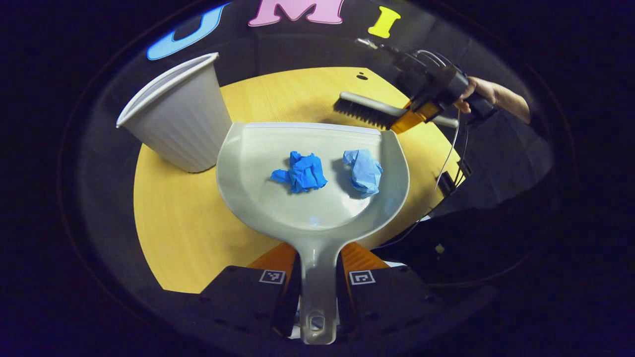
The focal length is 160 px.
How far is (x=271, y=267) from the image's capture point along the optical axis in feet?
0.290

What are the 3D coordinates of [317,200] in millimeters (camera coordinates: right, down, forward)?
(0, 21, 157)

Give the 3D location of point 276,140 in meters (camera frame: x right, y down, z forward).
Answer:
(-0.046, -0.054, 0.172)

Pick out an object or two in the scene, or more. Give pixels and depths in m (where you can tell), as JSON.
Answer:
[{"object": "broom", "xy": [367, 110]}, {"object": "white ribbed garbage bin", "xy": [181, 118]}, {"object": "cable", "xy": [449, 154]}, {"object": "grey dustpan", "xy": [258, 198], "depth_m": 0.154}]

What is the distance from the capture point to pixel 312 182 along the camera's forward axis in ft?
0.497

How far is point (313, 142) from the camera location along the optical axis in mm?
175

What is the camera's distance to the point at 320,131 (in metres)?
0.175

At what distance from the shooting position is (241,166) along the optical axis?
16.1 cm

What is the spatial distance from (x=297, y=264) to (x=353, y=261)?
3.9 centimetres

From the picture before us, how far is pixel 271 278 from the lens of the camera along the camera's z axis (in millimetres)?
70

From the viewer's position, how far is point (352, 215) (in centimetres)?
15.4

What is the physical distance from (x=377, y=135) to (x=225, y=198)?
18.8 centimetres

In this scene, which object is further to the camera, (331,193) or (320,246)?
(331,193)

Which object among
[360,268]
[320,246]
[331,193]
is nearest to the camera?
[360,268]

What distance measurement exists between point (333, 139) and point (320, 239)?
0.122 m

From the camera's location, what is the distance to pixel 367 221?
142 millimetres

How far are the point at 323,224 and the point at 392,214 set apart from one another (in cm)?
6.6

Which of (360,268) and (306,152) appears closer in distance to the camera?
(360,268)
